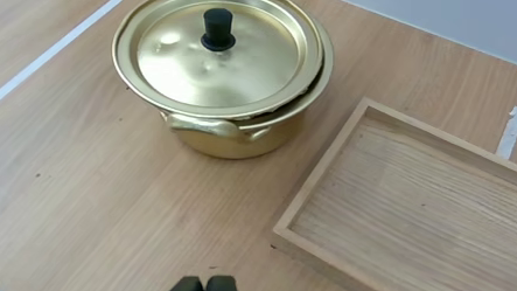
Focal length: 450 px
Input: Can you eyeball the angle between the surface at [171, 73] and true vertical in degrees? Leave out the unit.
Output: 85
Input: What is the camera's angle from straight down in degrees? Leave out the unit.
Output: 37
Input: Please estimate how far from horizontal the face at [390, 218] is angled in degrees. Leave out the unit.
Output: 0
